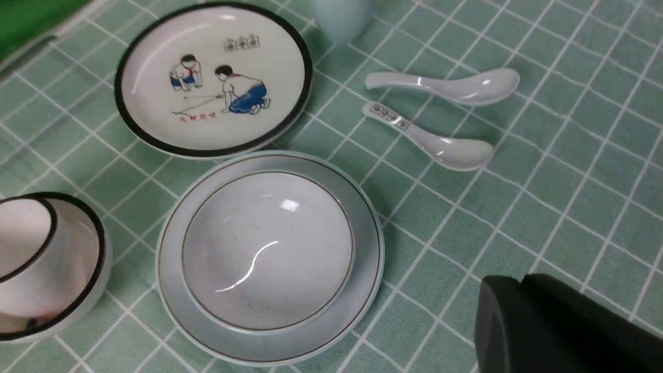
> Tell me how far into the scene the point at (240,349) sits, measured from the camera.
The depth is 13.2 inches.
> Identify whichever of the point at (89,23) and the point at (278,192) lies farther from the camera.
The farther one is the point at (89,23).
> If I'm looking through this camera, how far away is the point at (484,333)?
It's 4.2 inches away.
